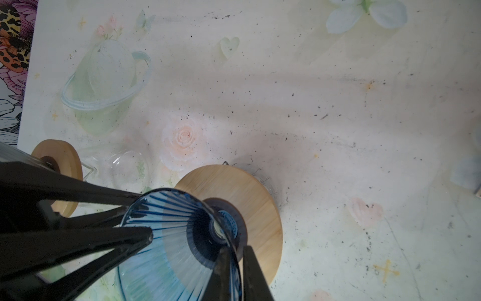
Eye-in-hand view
In relation to the wooden collar near (57,161), is the round wooden disc near (260,198) right or left in the image?
A) right
B) left
Answer: A) right
To get to the round wooden disc near (260,198), which way along the depth axis does the wooden collar near (57,161) move, closer to the camera or farther from it?
A) farther
B) closer
Answer: B) closer
